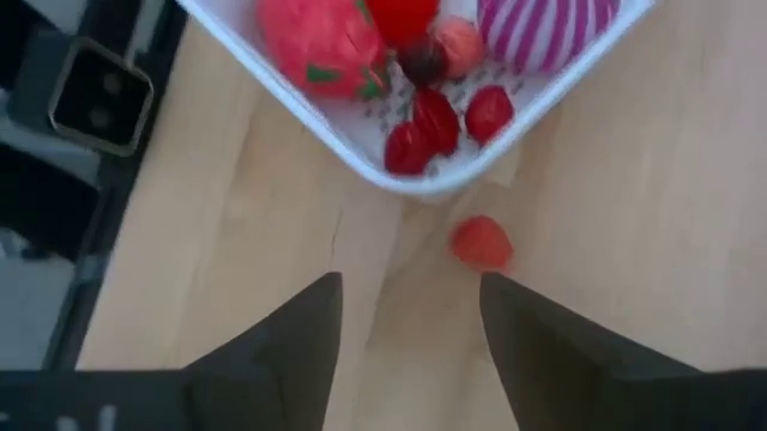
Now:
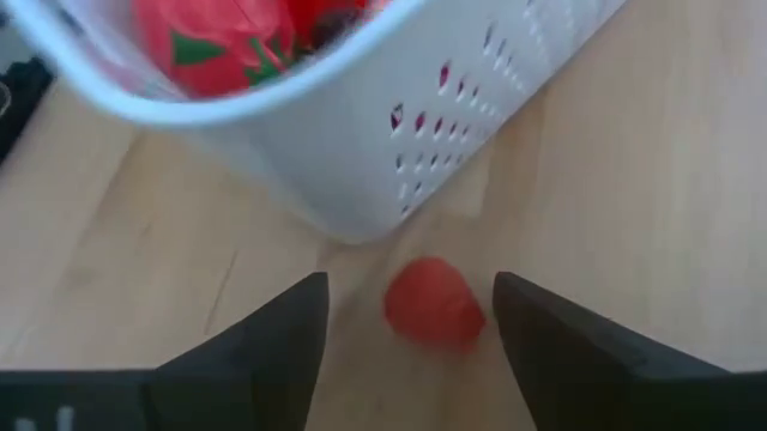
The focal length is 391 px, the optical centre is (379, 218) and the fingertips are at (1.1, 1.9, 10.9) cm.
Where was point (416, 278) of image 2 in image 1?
[473, 230]
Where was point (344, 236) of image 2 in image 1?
[420, 199]
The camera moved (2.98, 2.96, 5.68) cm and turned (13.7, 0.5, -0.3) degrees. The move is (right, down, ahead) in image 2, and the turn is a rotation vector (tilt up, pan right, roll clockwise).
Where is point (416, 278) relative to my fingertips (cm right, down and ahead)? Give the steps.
In image 1: (473, 230)
Lens distortion: small
With the camera's turn undone = (473, 230) rotated by (-13.7, -0.5, 0.3) degrees = (472, 327)
Disparity in x = 472 − 416 = 56 px
Pixels from centre = 472 − 379 = 93 px
Depth = (focal length × move right − pixels from centre × move ahead) / disparity = (391 × 2.98 − 93 × 5.68) / 56 = (1165.18 − 528.24) / 56 = 636.94 / 56 = 11.4 cm
Right of the camera = (x − centre x) × depth / focal length = (416 − 379) × 11.4 / 391 = 1.1 cm
Down from the camera = (y − centre y) × depth / focal length = (278 − 218) × 11.4 / 391 = 1.7 cm
From the fingertips = (right, down, depth) − fingertips = (1.1, 1.7, 11.4) − (1.1, 1.9, 10.9) = (0.0, -0.2, 0.5) cm
If I closed now, would that point be between the fingertips? maybe
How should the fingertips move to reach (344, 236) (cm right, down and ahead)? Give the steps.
In image 1: (420, 199)
Lens distortion: small
With the camera's turn undone = (420, 199) rotated by (-13.7, -0.5, 0.3) degrees = (417, 294)
Disparity in x = 417 − 344 = 73 px
Pixels from centre = 417 − 379 = 38 px
Depth = (focal length × move right − pixels from centre × move ahead) / disparity = (391 × 2.98 − 38 × 5.68) / 73 = (1165.18 − 215.84) / 73 = 949.34 / 73 = 13.0 cm
Right of the camera = (x − centre x) × depth / focal length = (344 − 379) × 13.0 / 391 = -1.2 cm
Down from the camera = (y − centre y) × depth / focal length = (236 − 218) × 13.0 / 391 = 0.6 cm
From the fingertips = (right, down, depth) − fingertips = (-1.2, 0.6, 13.0) − (1.1, 1.9, 10.9) = (-2.3, -1.3, 2.1) cm
If I closed now, would that point be between the fingertips? no
